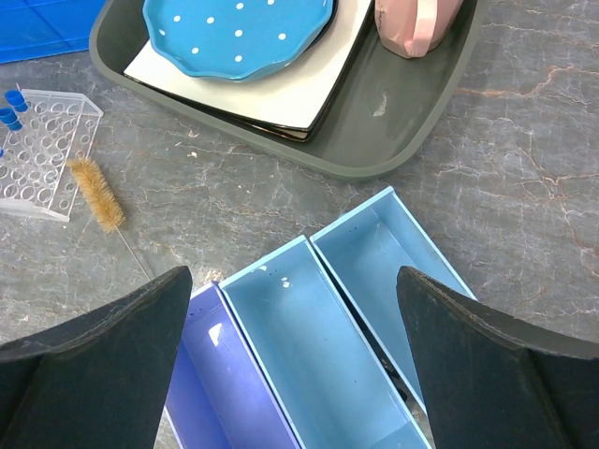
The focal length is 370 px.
Left or right: where is the beige mug @ (425,28) relative to the jaws? right
how far ahead along the gripper direction is the beige mug @ (425,28)
Measure in m. 0.222
What advance is still needed to bring the fingertips level with the blue bin @ (377,238)? Measure in m. 0.127
